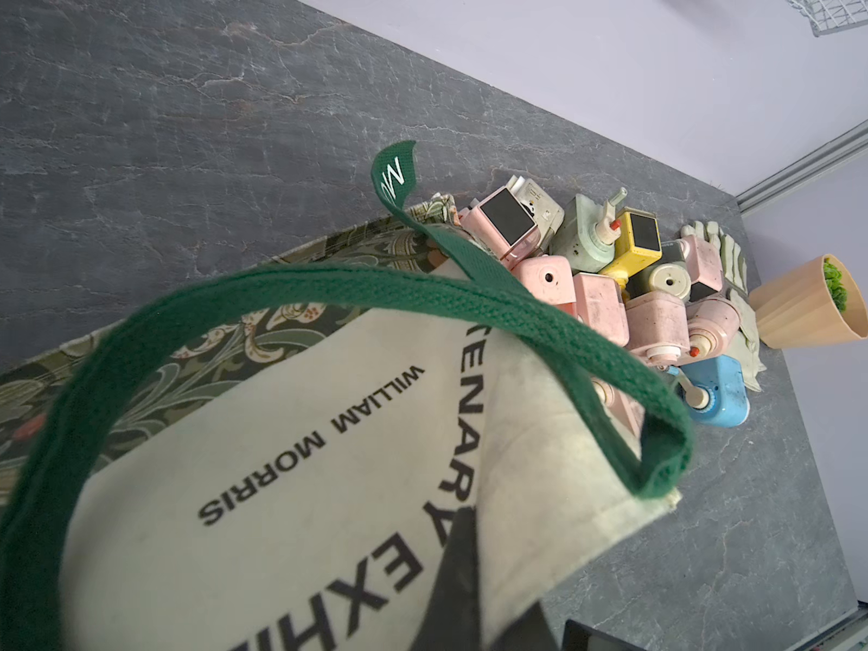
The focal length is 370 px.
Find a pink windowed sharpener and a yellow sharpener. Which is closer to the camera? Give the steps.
Pink windowed sharpener: at (500, 222), depth ≈ 32.0 cm
Yellow sharpener: at (638, 245), depth ≈ 40.8 cm
Compare the depths: 32.0 < 40.8
Closer: pink windowed sharpener
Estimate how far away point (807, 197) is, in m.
0.719
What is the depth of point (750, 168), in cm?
73.2
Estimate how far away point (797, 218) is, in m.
0.728
